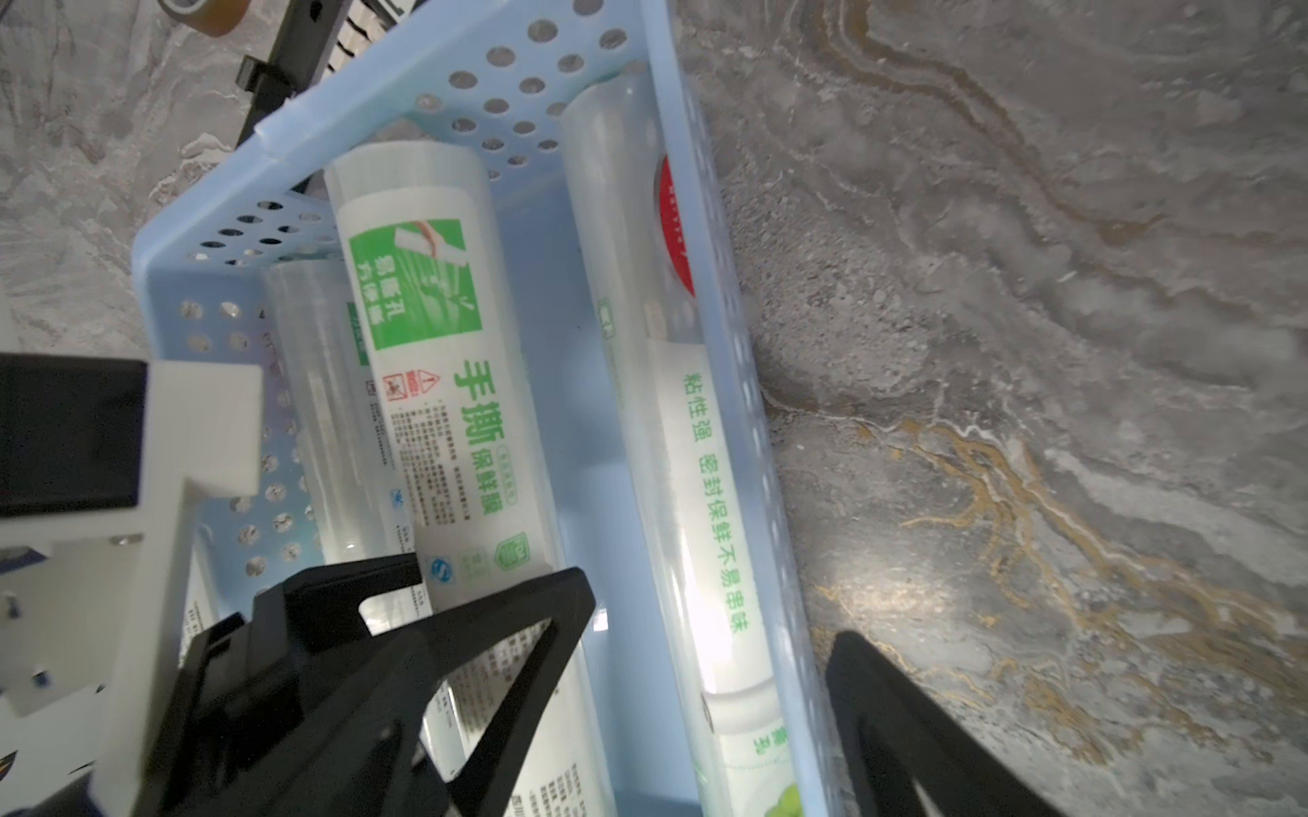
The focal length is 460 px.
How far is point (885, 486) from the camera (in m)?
0.171
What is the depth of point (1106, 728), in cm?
15.3
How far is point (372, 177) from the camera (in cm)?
12.9
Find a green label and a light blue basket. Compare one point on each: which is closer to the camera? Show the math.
Green label: pixel (411, 259), depth: about 13.0 cm
Light blue basket: pixel (238, 225), depth: about 18.5 cm
Depths: 13.0 < 18.5
Closer to the camera: green label
